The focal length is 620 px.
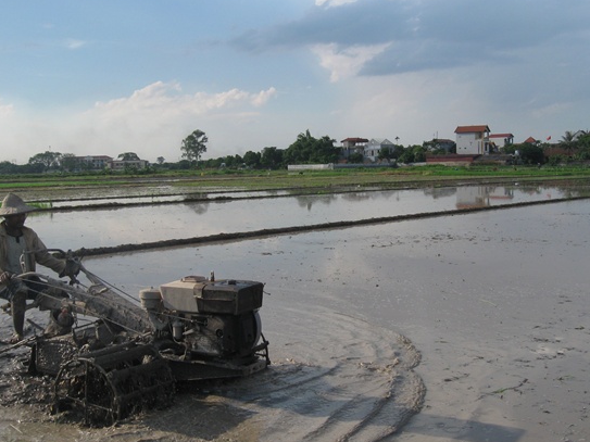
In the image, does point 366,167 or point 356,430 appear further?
point 366,167

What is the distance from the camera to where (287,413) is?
4.90 m

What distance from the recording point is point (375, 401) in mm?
5145

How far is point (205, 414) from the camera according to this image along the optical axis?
15.9ft

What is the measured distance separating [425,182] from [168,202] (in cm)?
2170

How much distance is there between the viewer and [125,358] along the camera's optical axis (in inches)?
185

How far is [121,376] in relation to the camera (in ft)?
14.9

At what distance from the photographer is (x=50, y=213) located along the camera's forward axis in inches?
880

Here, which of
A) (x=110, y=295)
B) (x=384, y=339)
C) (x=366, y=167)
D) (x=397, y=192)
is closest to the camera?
(x=110, y=295)

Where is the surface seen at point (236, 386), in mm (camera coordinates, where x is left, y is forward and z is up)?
(515, 5420, -1449)

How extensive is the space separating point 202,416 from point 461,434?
194 cm

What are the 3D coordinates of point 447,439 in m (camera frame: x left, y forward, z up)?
(-1.09, 4.47, -1.56)

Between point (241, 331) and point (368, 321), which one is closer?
point (241, 331)

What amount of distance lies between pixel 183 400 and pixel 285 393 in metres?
0.86

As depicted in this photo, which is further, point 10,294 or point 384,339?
point 384,339

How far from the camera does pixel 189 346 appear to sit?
5140mm

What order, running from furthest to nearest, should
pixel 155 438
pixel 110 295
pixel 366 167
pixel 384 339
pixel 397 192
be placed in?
pixel 366 167 → pixel 397 192 → pixel 384 339 → pixel 110 295 → pixel 155 438

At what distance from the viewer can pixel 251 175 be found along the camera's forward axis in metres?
65.0

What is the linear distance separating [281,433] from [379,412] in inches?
34.2

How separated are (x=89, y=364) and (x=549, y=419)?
3.50 m

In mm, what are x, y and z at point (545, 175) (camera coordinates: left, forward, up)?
(-20762, 52156, 3775)

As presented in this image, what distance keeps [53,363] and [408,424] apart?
302 centimetres

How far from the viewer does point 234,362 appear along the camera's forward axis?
5.09m
